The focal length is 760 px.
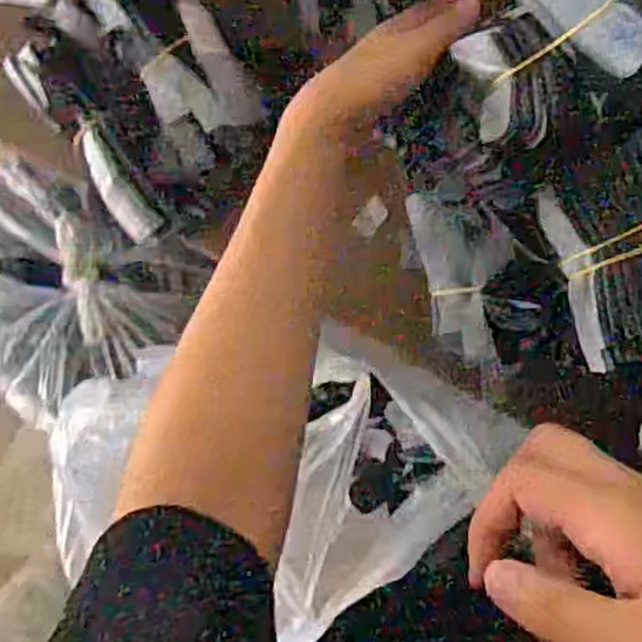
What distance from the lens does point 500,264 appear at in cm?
50.6

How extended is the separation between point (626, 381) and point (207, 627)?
27.9 cm

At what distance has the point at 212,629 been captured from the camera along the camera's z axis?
0.33 meters

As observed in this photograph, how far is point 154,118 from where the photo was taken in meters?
0.58

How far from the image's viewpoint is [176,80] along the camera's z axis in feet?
1.84

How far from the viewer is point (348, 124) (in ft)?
1.49

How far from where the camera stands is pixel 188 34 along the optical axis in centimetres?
55.7

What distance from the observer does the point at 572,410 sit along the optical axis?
0.49 m

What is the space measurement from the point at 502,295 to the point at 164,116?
277 mm

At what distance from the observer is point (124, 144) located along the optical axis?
1.936 feet

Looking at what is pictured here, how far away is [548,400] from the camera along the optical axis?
499 millimetres

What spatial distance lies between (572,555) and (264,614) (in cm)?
12.7

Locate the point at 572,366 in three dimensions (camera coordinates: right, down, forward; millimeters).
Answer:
(163, 29, 486)

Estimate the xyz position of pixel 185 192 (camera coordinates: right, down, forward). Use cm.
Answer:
(-9.7, -9.8, 58.2)

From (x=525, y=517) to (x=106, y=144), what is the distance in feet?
1.42

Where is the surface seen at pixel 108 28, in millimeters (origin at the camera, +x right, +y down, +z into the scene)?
(-154, -215, 562)
